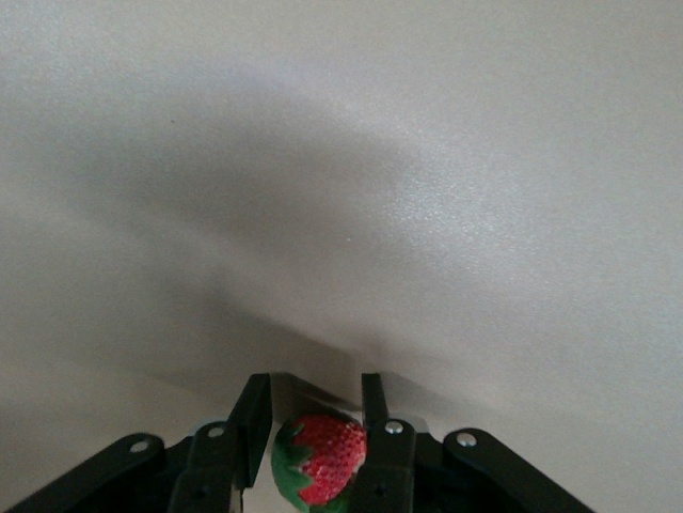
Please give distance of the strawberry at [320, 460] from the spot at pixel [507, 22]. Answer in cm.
16.5 centimeters
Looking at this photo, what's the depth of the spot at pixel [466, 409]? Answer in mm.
168 millimeters
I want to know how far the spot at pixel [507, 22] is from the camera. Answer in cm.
14.4 centimeters
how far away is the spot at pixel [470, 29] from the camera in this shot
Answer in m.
0.144 meters
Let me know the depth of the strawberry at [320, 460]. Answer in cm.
14.0 centimeters
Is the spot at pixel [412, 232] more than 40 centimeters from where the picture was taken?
no
